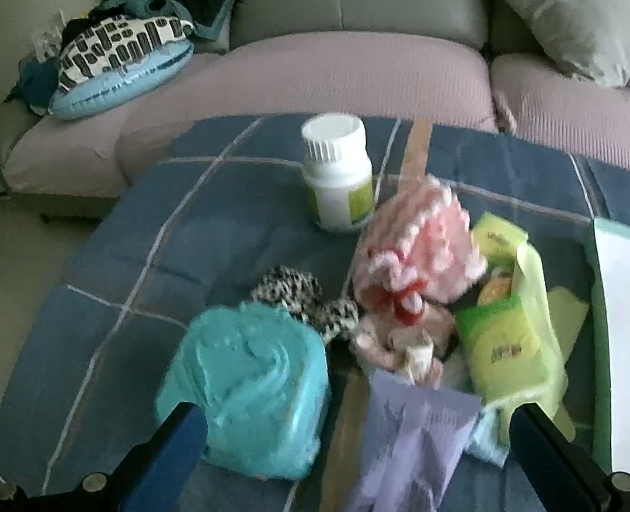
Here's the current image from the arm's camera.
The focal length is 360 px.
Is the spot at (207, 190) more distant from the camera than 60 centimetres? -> No.
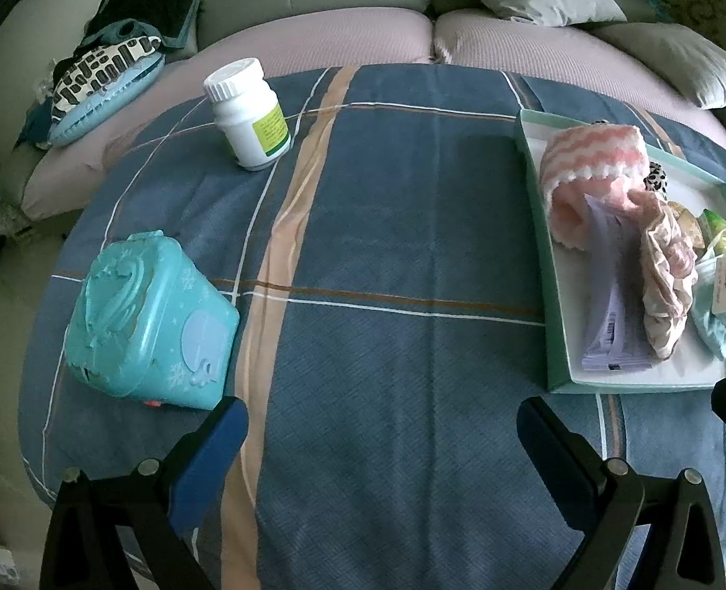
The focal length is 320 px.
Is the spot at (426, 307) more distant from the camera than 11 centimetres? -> Yes.
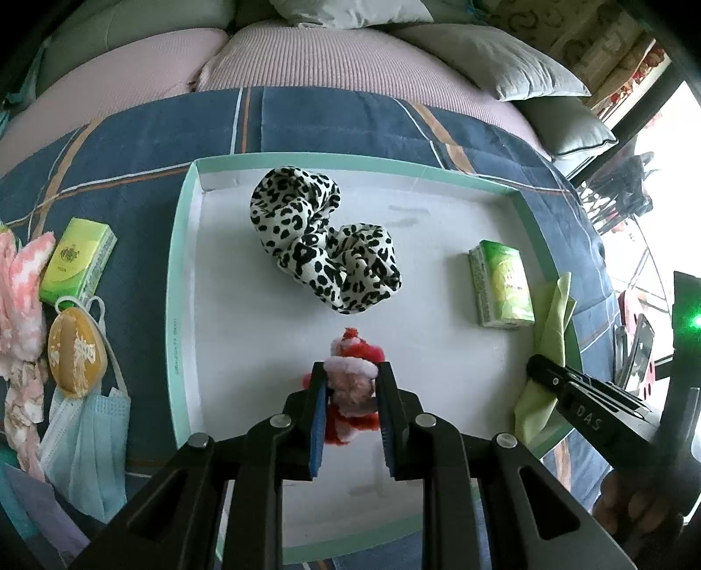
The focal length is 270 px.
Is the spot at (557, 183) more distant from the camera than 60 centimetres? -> No.
